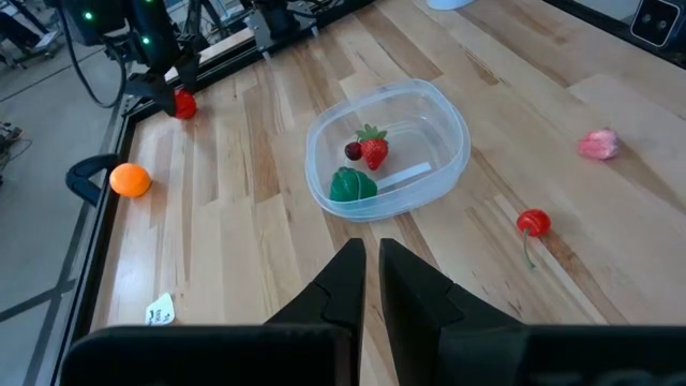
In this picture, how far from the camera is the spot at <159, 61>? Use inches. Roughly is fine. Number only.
21
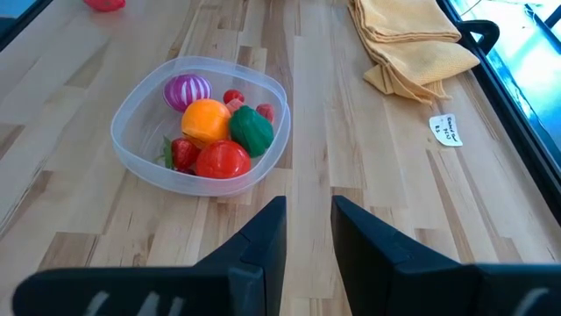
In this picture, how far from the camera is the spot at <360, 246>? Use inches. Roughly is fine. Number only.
3
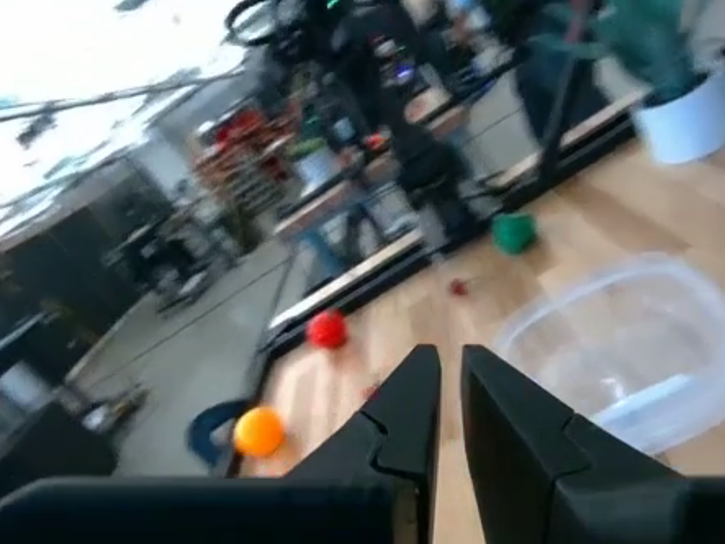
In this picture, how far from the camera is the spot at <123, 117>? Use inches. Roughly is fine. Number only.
188
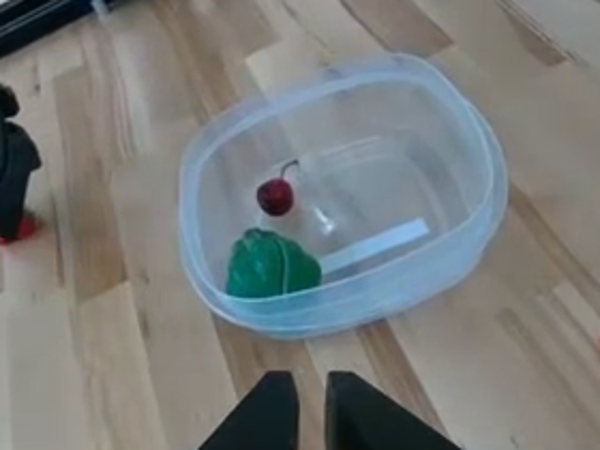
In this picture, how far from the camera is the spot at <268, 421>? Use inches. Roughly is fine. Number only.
3
